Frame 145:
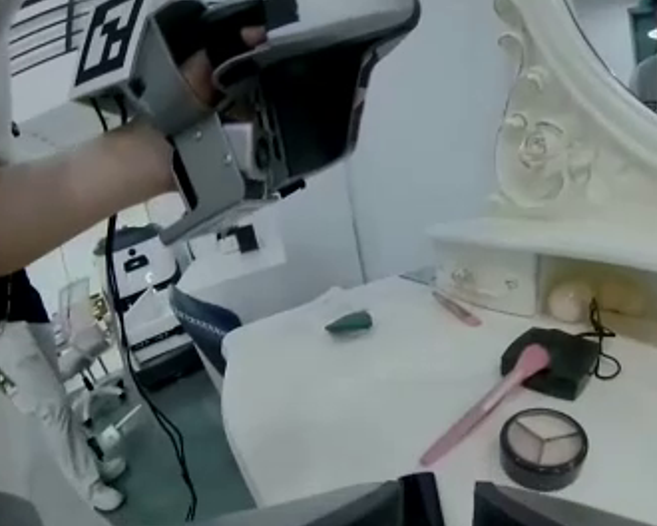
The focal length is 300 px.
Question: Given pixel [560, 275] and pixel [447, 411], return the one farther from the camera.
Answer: Pixel [560, 275].

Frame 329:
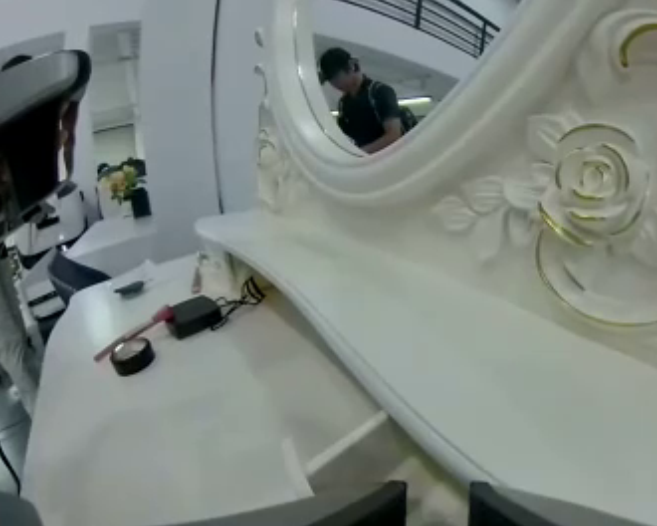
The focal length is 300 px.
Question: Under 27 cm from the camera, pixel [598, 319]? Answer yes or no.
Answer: Yes.

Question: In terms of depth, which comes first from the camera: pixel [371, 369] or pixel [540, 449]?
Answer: Pixel [540, 449].

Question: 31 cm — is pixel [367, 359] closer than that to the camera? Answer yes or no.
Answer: Yes.

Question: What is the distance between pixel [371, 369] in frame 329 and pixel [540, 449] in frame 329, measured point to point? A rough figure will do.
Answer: 9 cm.

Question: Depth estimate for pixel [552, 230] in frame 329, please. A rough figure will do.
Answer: 14 cm.

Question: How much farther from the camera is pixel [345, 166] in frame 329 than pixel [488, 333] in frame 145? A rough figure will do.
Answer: 8 cm.

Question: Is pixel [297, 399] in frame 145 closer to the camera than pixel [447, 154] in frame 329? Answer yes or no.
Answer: No.

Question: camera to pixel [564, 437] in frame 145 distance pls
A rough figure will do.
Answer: 11 cm.

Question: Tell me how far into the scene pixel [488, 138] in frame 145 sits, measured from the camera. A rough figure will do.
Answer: 46 cm.

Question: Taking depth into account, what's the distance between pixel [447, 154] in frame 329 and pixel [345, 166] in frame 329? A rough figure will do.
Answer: 14 cm.

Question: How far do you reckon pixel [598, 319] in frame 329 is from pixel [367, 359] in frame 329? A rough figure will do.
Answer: 15 cm.

